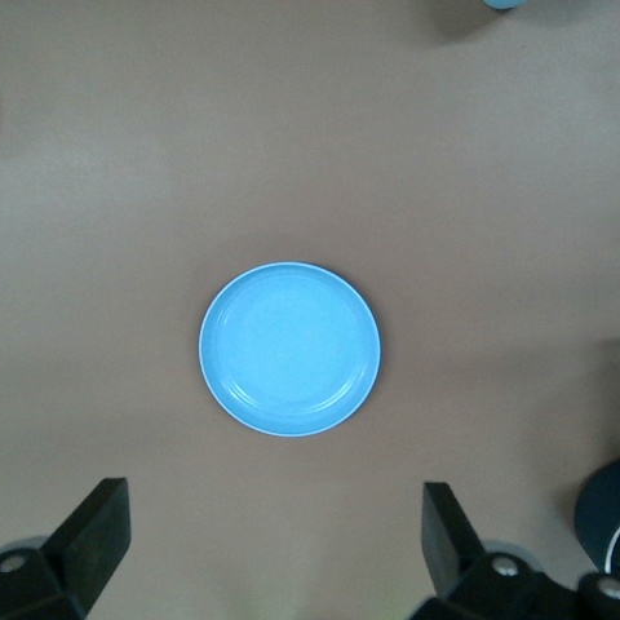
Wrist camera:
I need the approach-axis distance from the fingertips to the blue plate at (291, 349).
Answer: 400 mm.
